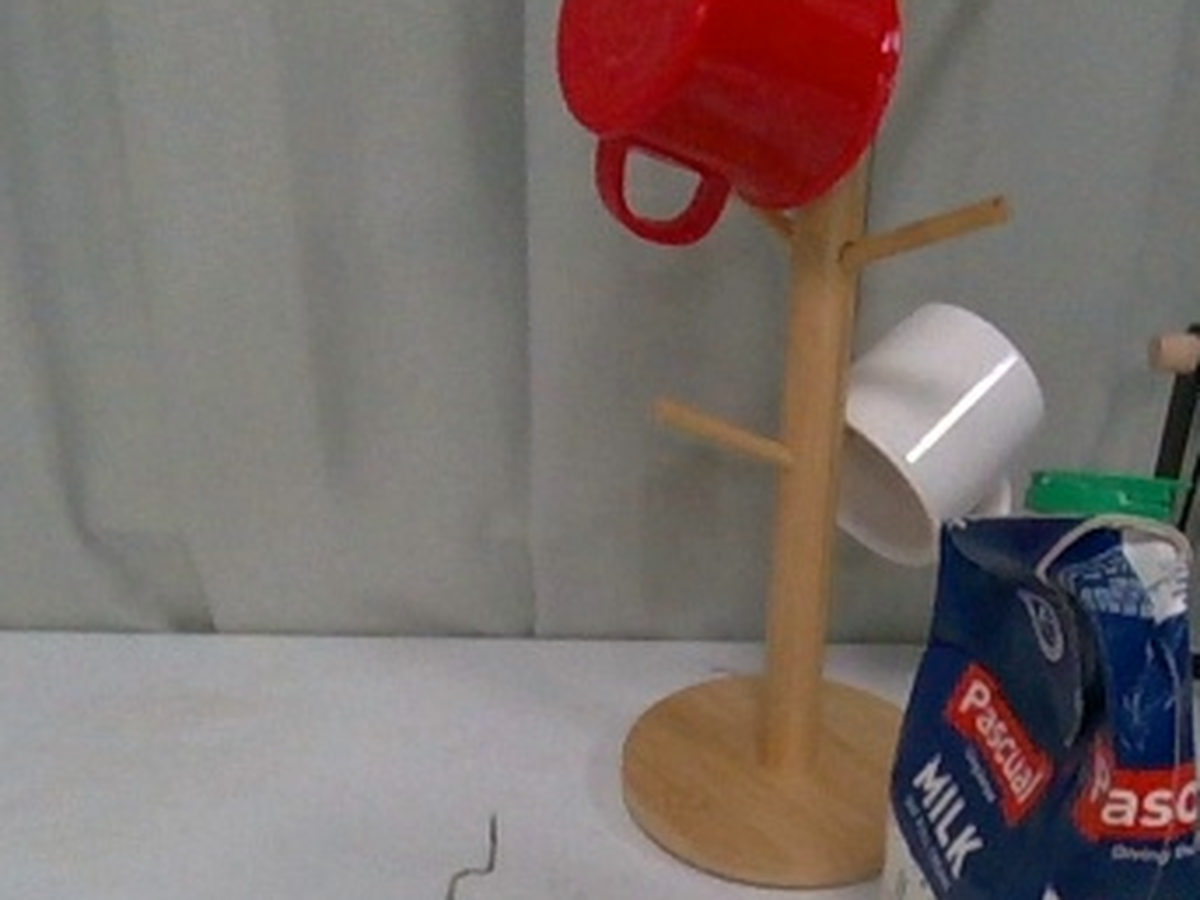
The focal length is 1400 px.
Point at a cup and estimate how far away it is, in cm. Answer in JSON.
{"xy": [725, 43], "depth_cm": 34.2}
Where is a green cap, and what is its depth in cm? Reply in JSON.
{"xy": [1058, 492], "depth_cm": 30.2}
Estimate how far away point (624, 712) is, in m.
0.586
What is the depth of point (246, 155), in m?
0.486
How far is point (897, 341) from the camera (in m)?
0.486
